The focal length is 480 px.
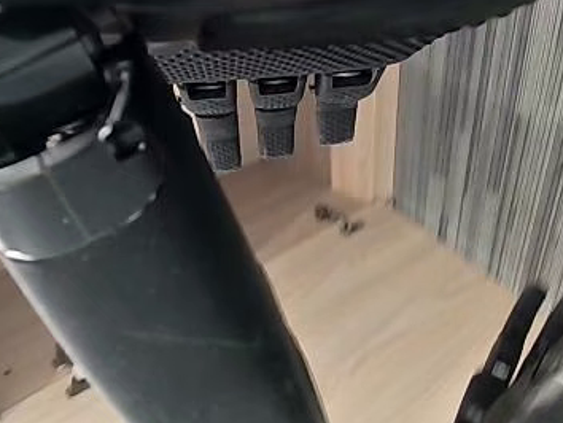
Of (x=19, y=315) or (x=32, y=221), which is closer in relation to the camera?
(x=32, y=221)

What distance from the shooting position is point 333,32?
0.193ft

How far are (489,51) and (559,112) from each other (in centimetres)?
12.5

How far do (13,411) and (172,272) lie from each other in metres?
0.62

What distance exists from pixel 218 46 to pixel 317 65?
30 mm

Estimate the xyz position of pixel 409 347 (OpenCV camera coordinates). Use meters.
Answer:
(0.176, 0.191, 0.698)

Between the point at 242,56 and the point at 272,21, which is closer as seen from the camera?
the point at 272,21

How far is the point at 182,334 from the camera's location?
6.4 cm

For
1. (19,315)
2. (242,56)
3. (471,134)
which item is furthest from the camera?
(471,134)

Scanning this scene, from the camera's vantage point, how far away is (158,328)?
0.205 ft

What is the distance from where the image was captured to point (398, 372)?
2.179 feet

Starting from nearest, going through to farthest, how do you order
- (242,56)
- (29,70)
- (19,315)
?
(29,70)
(242,56)
(19,315)

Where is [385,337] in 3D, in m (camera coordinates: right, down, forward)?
(0.146, 0.180, 0.705)

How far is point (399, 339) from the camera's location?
2.320 feet

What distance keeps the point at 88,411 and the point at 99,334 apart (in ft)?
1.92

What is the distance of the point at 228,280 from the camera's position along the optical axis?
6.6 centimetres

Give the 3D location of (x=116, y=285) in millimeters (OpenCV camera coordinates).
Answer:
(-21, 9, 59)

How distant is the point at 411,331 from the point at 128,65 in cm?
72.2

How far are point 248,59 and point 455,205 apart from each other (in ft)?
2.75

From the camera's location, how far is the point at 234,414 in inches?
2.97

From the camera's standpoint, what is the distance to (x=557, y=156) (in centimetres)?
71.8

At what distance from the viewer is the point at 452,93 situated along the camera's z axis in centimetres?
78.8

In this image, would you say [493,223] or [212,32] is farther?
[493,223]
